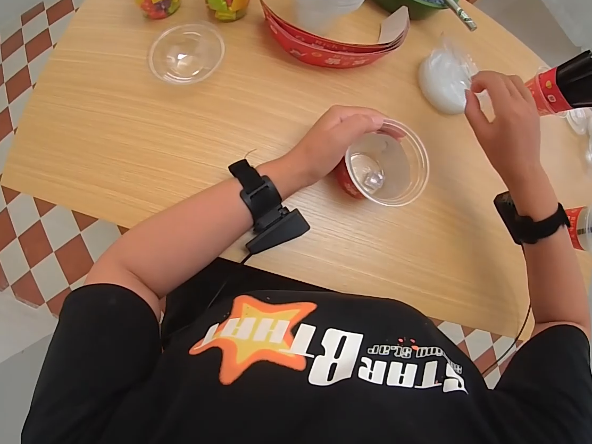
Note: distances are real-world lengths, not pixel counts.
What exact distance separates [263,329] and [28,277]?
127.6cm

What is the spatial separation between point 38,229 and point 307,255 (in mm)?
1157

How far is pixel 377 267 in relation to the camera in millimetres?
424

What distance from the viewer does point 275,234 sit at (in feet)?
1.174

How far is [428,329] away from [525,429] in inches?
5.46

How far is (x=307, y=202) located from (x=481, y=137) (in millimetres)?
223

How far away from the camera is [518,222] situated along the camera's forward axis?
33.1 cm

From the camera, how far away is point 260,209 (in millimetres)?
349

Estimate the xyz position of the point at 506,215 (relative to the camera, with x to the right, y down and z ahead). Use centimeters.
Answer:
(27.4, -1.5, 36.5)

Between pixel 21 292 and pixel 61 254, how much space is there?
0.301 metres

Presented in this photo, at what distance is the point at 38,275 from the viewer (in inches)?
38.02

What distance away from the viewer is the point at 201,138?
0.382 metres

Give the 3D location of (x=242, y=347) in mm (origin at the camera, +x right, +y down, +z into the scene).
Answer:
(-39, 90, 222)

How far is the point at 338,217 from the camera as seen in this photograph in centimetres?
41.2

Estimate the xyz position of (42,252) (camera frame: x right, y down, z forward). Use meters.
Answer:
(-0.963, 0.091, 0.969)

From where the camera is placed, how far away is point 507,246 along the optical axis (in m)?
0.469

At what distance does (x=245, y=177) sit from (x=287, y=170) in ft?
0.145

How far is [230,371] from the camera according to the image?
0.204 metres
